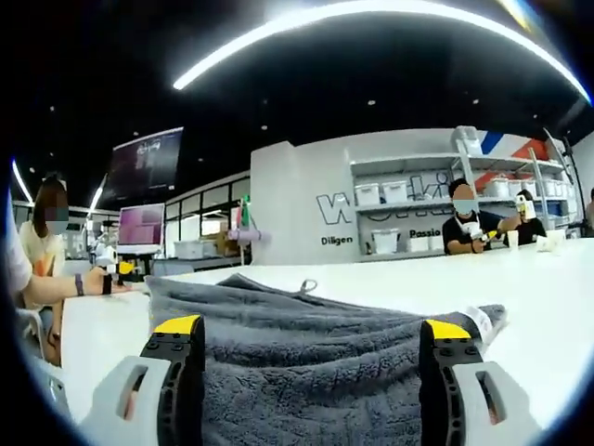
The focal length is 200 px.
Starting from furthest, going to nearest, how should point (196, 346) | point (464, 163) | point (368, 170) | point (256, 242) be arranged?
point (256, 242) > point (368, 170) > point (464, 163) > point (196, 346)

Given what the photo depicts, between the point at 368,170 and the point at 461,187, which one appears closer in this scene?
the point at 461,187

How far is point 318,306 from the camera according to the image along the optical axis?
33.6cm

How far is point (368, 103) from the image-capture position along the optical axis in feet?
6.66

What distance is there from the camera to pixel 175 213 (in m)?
4.92

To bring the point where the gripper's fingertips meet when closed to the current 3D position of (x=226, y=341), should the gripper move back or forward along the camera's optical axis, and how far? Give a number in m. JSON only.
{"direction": "forward", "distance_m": 0.060}

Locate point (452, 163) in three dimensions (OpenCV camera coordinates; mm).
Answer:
(2004, -973, 2078)

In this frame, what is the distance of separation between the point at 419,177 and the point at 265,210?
2.44m

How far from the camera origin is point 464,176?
7.142 ft

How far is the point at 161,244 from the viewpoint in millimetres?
811

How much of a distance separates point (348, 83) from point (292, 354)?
257.7 centimetres

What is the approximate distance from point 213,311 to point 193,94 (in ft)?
8.72

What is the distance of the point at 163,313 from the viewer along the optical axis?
0.847ft

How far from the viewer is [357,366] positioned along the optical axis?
11.5cm

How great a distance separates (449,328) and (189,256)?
2.71 meters

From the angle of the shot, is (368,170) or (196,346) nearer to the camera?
(196,346)

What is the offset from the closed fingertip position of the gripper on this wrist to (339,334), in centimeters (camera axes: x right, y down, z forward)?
(2.5, 6.5, 8.3)

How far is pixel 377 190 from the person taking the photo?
2.11m

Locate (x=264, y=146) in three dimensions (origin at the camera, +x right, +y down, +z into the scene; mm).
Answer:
(-772, -1543, 3174)

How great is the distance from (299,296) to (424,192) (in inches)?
109.89

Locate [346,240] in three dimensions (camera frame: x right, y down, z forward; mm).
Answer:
(552, 94, 2829)

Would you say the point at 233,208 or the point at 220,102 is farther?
the point at 233,208

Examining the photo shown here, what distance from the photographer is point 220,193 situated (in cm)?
431.1

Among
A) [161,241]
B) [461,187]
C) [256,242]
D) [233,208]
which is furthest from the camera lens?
[233,208]

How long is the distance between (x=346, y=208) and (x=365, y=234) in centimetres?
47.1

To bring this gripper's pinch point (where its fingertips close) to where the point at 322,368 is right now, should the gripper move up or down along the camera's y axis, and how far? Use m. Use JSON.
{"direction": "down", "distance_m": 0.040}

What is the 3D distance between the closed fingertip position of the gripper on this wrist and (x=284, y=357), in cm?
7.4
